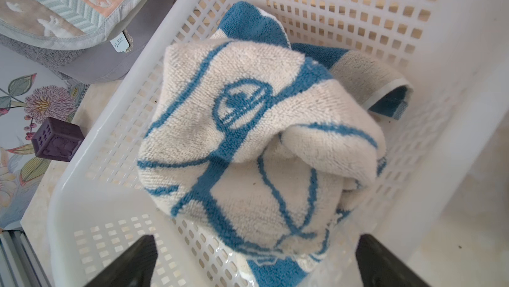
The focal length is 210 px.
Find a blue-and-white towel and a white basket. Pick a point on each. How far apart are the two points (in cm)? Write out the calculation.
Blue-and-white towel: at (242, 99), depth ≈ 11.3 cm
White basket: at (458, 18), depth ≈ 12.9 cm
Difference in the image plane ≈ 14.2 cm
Depth difference = 12.9 - 11.3 = 1.6 cm
Straight-line distance = √(difference in the image plane² + depth difference²) = √(14.2² + 1.6²) = 14.3 cm
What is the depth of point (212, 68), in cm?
11.3
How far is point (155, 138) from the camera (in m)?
0.111
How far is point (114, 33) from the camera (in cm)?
24.2
